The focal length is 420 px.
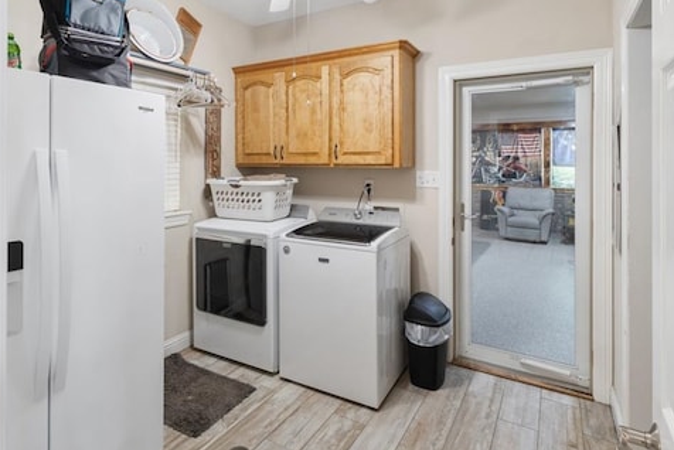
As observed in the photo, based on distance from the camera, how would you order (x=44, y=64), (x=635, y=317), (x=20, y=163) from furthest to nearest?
(x=635, y=317), (x=44, y=64), (x=20, y=163)

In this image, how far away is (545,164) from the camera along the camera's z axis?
2.78m

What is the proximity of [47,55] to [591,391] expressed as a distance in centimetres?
329

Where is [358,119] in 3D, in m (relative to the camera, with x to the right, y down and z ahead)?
(0.14, -0.72, 2.89)

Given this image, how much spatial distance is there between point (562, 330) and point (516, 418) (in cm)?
79

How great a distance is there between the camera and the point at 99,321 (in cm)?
152

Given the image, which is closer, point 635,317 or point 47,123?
point 47,123

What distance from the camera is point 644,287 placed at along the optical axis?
6.45 feet

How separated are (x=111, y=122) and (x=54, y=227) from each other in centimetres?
45

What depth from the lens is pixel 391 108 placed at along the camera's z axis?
279 cm

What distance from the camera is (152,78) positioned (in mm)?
2512

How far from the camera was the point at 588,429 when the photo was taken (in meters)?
2.33

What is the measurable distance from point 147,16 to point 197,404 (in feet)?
7.63

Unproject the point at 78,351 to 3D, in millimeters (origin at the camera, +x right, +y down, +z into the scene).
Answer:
(-947, 464, 1450)

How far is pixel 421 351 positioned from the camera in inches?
103

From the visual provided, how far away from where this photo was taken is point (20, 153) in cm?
125

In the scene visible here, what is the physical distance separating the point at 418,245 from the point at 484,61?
1285 millimetres

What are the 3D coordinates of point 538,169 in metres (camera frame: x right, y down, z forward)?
(1.26, -0.36, 2.80)

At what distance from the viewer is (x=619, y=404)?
232 cm

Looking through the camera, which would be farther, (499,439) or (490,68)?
(490,68)

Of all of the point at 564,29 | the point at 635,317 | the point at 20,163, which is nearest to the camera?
the point at 20,163

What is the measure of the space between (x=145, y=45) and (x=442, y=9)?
1948 millimetres

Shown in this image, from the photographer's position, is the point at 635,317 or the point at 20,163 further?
the point at 635,317
